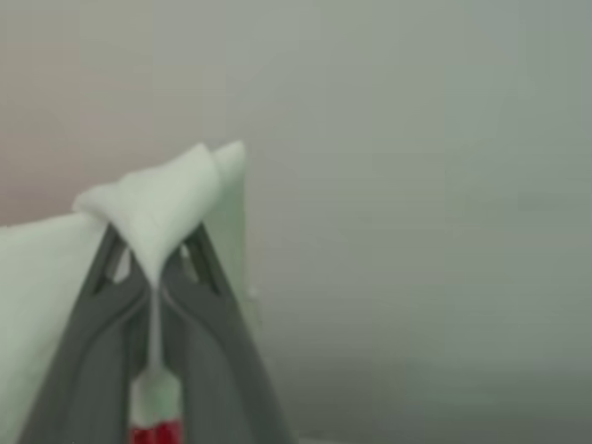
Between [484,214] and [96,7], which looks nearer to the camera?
[96,7]

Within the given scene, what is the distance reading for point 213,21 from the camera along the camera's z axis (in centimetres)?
26.0

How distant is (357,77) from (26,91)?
172 millimetres

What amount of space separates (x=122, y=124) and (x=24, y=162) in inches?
2.62

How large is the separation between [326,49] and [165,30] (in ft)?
0.258

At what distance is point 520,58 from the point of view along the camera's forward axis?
0.291 meters

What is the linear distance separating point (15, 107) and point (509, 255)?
0.993 feet

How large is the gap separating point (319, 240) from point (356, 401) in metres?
0.168

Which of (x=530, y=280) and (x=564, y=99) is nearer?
(x=564, y=99)

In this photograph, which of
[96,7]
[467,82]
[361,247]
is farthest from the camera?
[361,247]

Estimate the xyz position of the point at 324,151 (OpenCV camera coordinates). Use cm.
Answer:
(1.5, -3.9, 31.5)

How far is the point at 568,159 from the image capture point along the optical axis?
332 mm

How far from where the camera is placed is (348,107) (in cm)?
29.8

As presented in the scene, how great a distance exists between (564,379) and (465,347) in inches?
3.25

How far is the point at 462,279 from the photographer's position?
386 mm

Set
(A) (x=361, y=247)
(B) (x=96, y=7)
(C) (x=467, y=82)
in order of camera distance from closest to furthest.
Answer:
1. (B) (x=96, y=7)
2. (C) (x=467, y=82)
3. (A) (x=361, y=247)

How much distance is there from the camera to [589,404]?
48.2 cm

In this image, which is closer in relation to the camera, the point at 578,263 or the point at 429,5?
the point at 429,5

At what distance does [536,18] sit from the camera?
0.913 feet

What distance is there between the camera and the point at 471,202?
0.346m

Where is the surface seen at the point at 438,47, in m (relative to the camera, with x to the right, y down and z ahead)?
(0.066, -0.083, 0.282)

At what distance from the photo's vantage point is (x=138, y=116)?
0.945 feet

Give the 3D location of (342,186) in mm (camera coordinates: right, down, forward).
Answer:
(25, -21, 331)
